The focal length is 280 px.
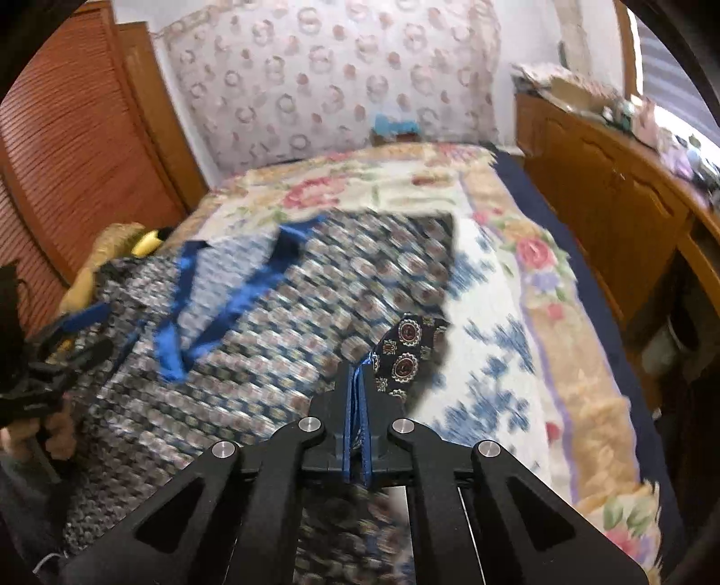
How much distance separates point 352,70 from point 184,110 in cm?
129.9

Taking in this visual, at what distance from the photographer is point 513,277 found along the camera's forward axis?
21.22 inches

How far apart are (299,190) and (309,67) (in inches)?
43.40

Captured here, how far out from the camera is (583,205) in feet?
3.038

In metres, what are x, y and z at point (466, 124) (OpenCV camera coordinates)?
(0.757, -1.162, 1.478)

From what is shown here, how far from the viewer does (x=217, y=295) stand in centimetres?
26.2

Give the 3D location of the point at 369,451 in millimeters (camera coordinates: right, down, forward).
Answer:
(4, 42, 69)

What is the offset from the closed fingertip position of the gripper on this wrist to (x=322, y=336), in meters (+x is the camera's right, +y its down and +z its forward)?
(-0.023, -0.008, 0.072)

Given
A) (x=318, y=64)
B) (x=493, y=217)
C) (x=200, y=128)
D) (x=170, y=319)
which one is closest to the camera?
(x=170, y=319)

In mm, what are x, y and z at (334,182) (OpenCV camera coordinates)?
(-75, -447, 1010)

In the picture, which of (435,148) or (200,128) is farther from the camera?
(200,128)

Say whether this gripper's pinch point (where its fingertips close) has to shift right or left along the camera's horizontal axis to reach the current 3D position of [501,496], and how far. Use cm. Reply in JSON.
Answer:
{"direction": "right", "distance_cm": 3.3}

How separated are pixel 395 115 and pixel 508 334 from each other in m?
1.842

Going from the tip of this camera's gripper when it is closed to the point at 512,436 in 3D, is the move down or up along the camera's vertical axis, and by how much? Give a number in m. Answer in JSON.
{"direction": "down", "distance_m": 0.050}

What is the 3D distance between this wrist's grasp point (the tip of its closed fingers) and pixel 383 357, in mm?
41

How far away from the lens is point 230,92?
1420 millimetres

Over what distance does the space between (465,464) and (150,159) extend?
1.441 metres

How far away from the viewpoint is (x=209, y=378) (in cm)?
19.3

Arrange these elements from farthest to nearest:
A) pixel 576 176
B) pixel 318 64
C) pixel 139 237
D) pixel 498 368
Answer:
1. pixel 318 64
2. pixel 576 176
3. pixel 139 237
4. pixel 498 368

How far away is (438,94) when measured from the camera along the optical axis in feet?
4.503

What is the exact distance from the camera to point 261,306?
23.5cm

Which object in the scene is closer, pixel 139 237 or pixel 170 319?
pixel 170 319

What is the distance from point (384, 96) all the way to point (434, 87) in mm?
334

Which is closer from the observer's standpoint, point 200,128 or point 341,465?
point 341,465

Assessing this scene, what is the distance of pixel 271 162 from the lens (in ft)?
6.111

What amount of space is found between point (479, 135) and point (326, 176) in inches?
48.45

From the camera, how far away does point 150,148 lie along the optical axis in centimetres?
87.1
